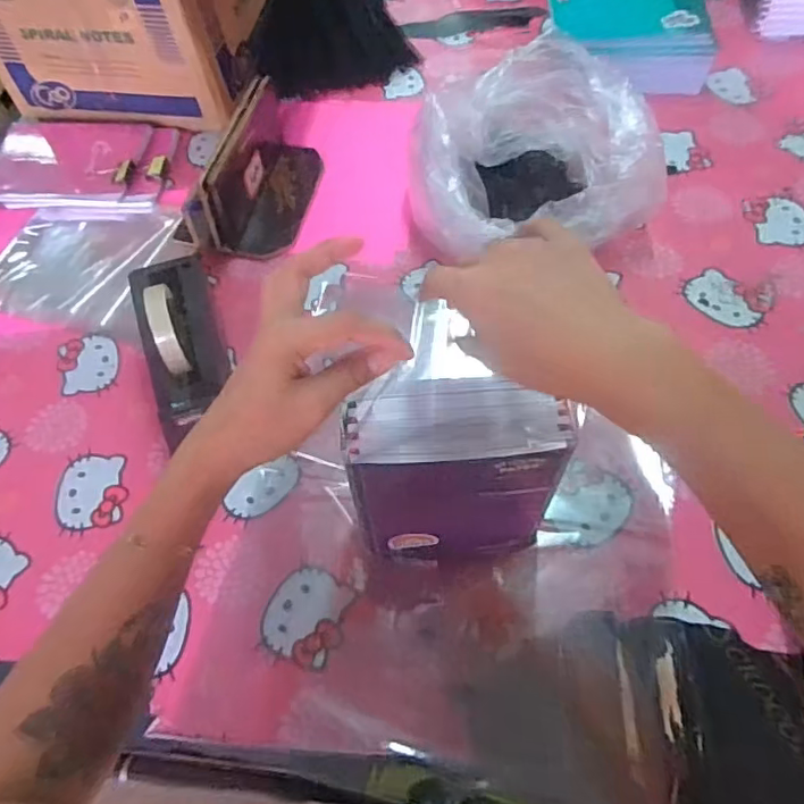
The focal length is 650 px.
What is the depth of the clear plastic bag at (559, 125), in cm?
78.6
